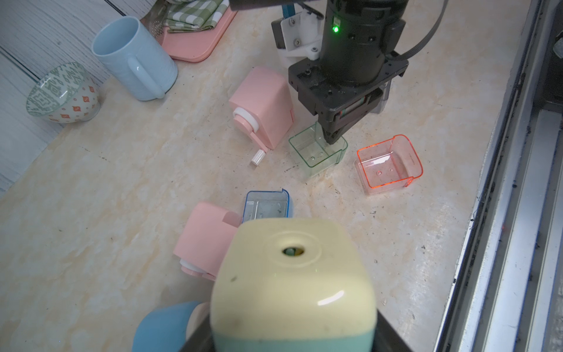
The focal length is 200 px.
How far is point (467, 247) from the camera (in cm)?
21.0
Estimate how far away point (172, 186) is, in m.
0.30
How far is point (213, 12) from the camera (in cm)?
41.3
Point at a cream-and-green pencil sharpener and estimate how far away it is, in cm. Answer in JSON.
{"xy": [294, 295], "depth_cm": 5.4}
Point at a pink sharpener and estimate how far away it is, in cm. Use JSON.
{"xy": [261, 103], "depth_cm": 22.6}
